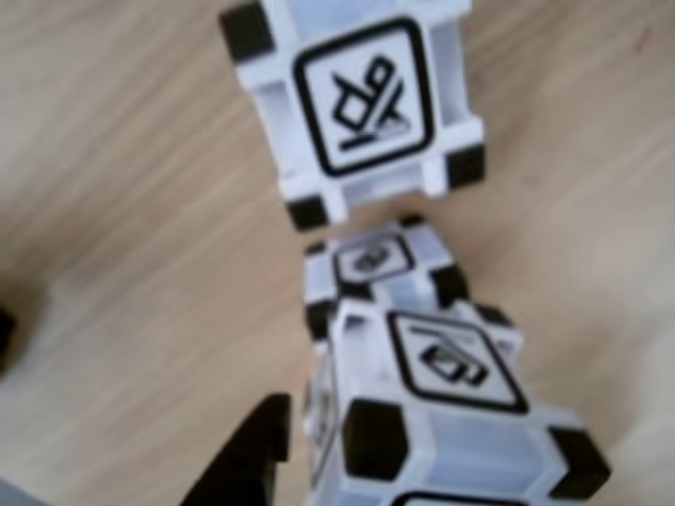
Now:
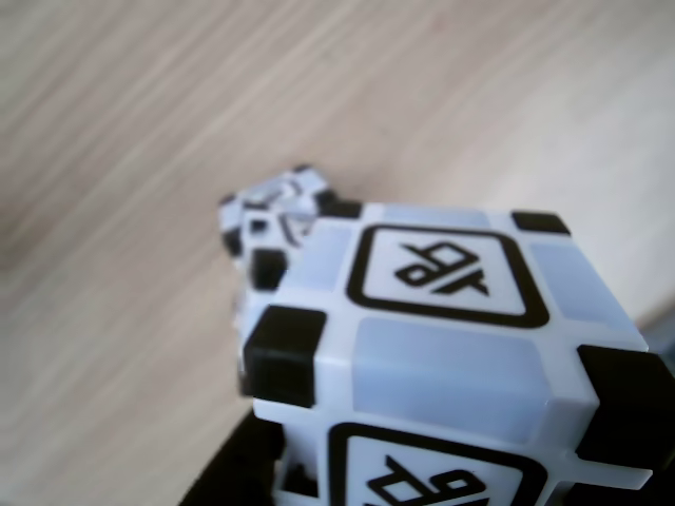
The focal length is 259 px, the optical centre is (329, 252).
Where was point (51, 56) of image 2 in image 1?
out of view
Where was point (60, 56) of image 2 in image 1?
out of view
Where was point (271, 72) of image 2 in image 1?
[145, 42]
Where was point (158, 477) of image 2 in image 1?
out of view
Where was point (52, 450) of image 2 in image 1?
out of view
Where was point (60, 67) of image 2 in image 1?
out of view
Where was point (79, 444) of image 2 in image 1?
out of view
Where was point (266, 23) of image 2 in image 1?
out of view
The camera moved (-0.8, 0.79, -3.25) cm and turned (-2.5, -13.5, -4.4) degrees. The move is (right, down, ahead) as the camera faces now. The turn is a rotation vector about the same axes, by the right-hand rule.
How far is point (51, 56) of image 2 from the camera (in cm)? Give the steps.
Match in image 1: out of view, so can't triangulate
Estimated depth: about 14.8 cm
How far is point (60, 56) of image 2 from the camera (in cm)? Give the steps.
Match in image 1: out of view, so can't triangulate
Estimated depth: about 14.8 cm
